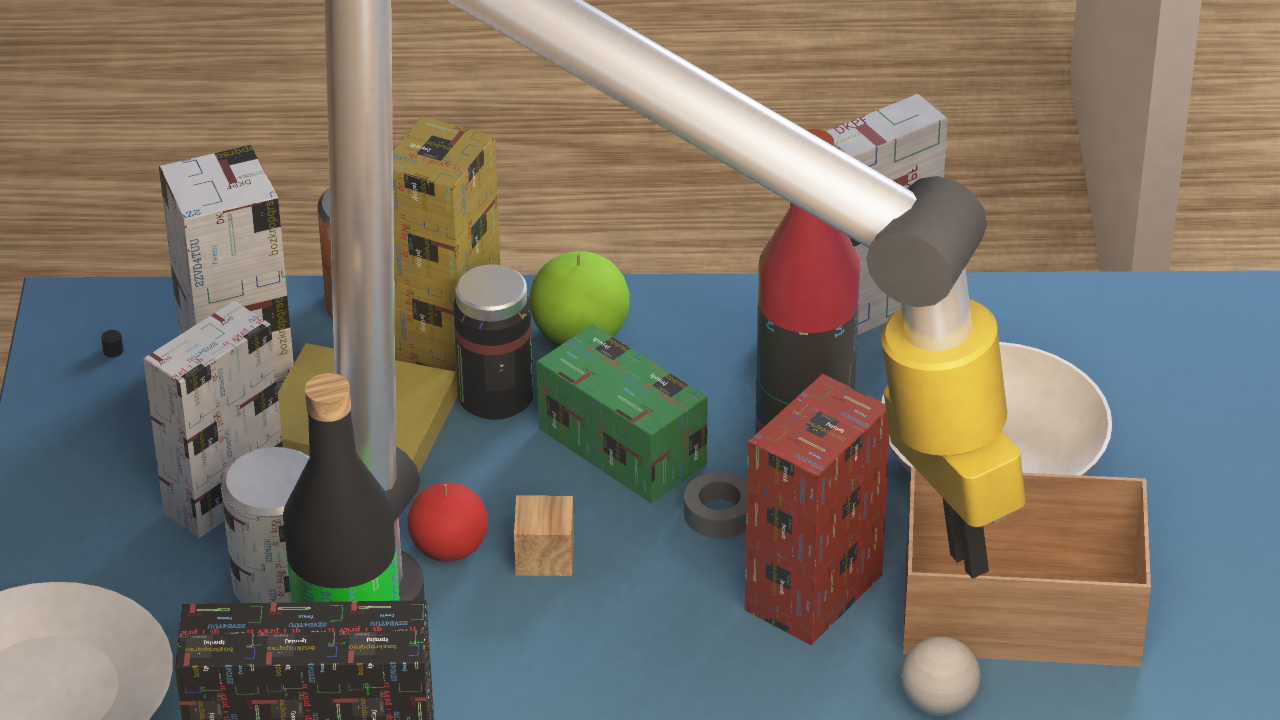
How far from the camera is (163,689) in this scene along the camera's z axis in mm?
2536

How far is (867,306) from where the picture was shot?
2.844 metres

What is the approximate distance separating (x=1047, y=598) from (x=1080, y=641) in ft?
0.164

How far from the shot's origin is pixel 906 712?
254.2 cm

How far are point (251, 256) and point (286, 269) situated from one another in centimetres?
138.8

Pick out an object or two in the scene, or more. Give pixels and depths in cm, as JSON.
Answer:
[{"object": "box", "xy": [622, 413], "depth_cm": 268.1}]

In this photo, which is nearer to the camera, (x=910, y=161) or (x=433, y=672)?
(x=433, y=672)

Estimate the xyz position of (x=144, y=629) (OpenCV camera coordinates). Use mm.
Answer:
(-364, 198, 2587)

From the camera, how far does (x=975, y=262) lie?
4101 mm

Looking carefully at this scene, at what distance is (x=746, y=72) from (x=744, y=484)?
174.9 cm

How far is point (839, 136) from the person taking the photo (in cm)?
275.0

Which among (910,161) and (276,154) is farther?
(276,154)

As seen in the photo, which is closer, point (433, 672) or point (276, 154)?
point (433, 672)

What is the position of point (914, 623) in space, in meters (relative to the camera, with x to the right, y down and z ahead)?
(0.200, 0.192, 2.565)

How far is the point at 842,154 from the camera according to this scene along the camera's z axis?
2153mm

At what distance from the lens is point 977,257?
4108mm

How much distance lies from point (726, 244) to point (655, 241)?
0.083m

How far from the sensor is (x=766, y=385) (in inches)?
105.75
